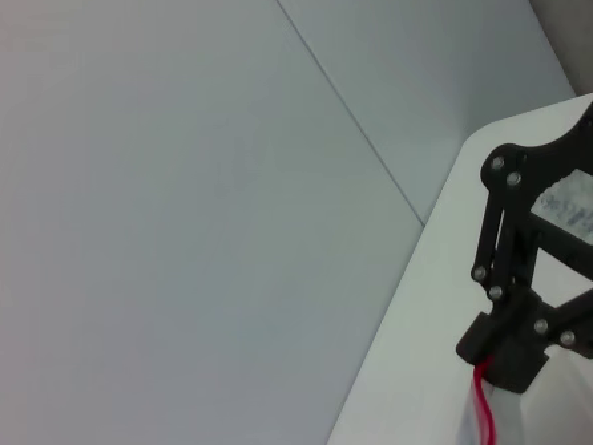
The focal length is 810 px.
Q: Depth of point [190, 304] from the viewer, in centimetres?
A: 50.0 centimetres
Q: Now find how far point [93, 181] is from point [130, 36]. (in centimetres)
A: 10.4 centimetres
Q: How far does point [281, 423] sit from point [190, 304], in centimetres?
A: 10.5 centimetres
Q: Roughly how much farther back than point [93, 181] is point [251, 249], in centimetres?
A: 8.7 centimetres
